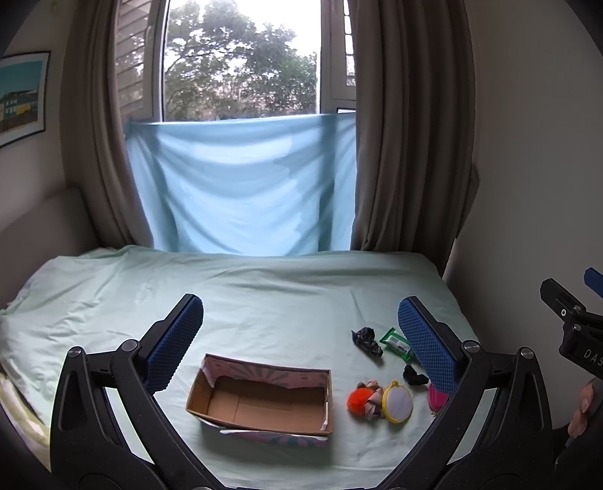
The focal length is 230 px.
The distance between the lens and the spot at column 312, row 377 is 47 centimeters.
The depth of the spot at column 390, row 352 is 61 centimeters.
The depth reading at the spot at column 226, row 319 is 74 centimeters.
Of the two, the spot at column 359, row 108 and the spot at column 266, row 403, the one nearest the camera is the spot at column 266, row 403.
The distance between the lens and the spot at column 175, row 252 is 111 centimeters.
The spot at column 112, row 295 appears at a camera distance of 77 centimeters.
